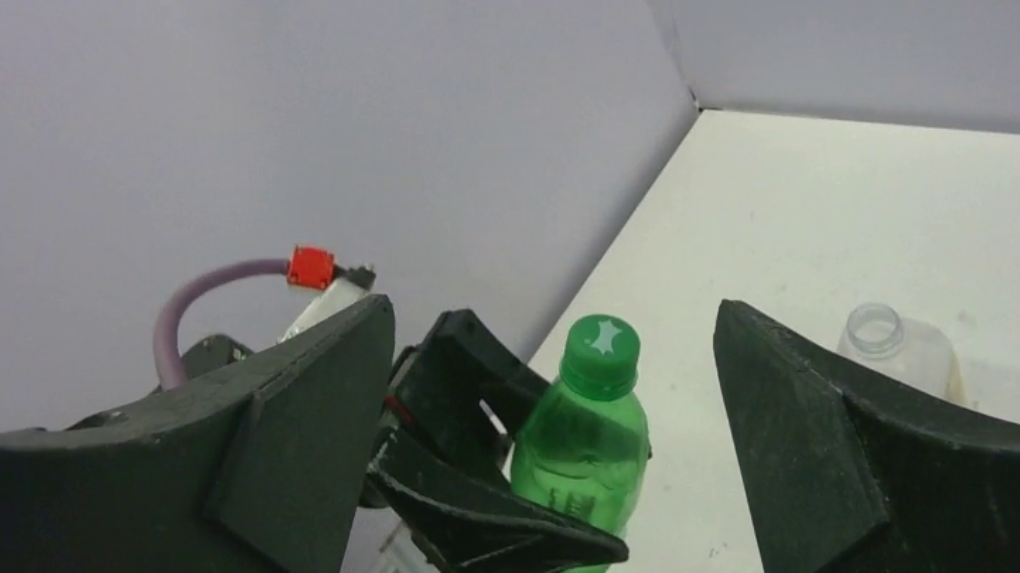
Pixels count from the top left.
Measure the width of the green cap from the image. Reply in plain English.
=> The green cap: about 2.9 cm.
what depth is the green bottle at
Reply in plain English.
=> 25.7 cm or so.
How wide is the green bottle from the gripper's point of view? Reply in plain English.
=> Maybe 5.1 cm.
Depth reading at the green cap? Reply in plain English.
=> That's 23.8 cm.
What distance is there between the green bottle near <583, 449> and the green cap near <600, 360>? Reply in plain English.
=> I get 4.6 cm.
